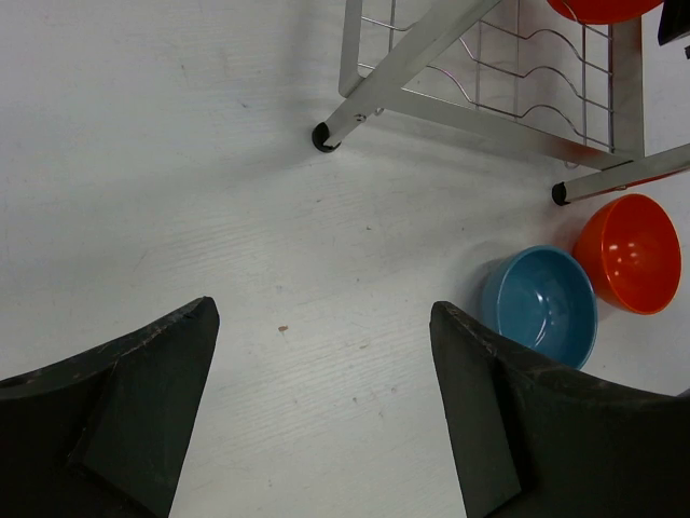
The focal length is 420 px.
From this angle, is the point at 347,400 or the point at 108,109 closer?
the point at 108,109

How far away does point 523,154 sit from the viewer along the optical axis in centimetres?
41.5

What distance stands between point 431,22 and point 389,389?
255 millimetres

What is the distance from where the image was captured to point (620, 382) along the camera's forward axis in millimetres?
440

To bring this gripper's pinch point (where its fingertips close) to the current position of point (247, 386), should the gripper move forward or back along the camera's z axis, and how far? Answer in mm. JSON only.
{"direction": "forward", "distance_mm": 145}

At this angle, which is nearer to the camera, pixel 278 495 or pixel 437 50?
pixel 437 50

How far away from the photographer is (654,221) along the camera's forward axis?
1.346 feet

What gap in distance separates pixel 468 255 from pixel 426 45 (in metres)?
0.21

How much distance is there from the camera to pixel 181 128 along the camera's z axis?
29.2cm

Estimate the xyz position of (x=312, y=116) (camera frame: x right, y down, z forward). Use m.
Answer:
(-0.019, -0.115, 0.331)

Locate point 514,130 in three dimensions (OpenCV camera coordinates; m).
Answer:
(0.134, -0.100, 0.316)

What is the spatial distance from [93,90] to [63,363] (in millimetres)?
248

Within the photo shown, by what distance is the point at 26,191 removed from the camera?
0.26m

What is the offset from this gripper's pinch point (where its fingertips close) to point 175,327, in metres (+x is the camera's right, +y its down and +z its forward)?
(-0.039, 0.001, -0.034)

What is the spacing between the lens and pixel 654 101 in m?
0.51

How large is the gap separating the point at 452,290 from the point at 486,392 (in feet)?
0.93

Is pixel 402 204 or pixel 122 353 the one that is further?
pixel 402 204

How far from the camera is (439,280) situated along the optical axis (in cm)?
36.4

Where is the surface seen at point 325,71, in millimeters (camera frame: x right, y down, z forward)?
(-10, -154, 339)

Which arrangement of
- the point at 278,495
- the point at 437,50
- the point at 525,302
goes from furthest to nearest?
the point at 525,302, the point at 278,495, the point at 437,50

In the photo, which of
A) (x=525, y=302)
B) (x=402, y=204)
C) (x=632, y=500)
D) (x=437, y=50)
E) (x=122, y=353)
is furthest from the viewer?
(x=525, y=302)

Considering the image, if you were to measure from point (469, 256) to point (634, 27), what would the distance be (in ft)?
0.87

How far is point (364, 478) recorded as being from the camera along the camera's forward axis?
0.32m

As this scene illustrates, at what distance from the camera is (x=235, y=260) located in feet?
0.98

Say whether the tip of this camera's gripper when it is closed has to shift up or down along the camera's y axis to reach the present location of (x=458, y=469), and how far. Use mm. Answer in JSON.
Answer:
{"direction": "down", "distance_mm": 40}

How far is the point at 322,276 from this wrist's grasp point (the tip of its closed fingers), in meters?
0.17

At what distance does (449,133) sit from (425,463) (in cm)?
28.5
